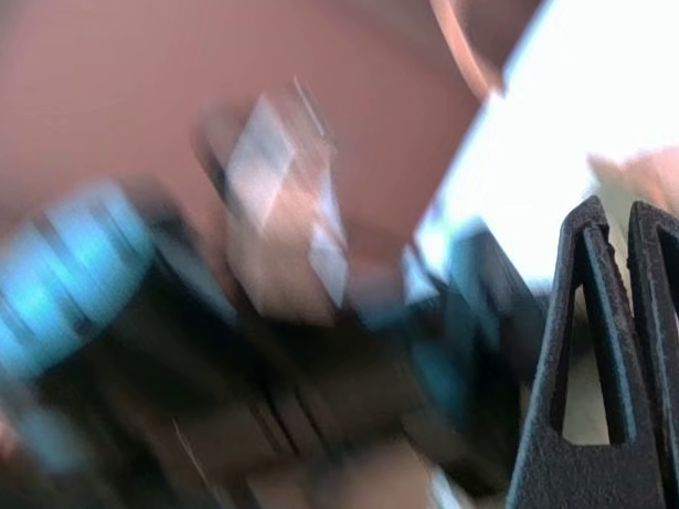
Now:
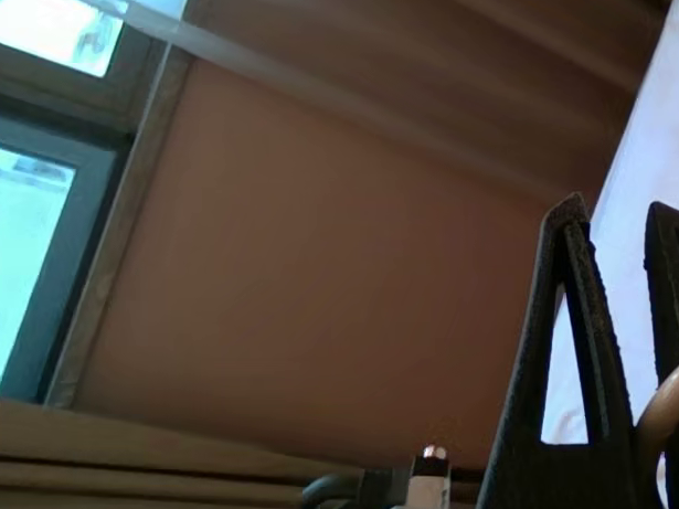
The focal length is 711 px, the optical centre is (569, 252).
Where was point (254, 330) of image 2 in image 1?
[131, 153]
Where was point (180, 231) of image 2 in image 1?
[57, 30]
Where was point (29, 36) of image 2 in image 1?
out of view
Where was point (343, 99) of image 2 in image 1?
out of view
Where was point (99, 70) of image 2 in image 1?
out of view
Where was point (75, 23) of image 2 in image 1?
out of view
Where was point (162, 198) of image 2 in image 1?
out of view
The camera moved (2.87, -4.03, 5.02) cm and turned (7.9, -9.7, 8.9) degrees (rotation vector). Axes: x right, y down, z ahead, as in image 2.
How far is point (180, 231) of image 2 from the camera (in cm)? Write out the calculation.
Same point in image 1: (57, 30)
Lens distortion: too large to triangulate
Depth by eye ≈ 130.2 cm
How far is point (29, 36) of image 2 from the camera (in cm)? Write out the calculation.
Same point in image 1: out of view, so can't triangulate
Depth by eye ≈ 119.8 cm
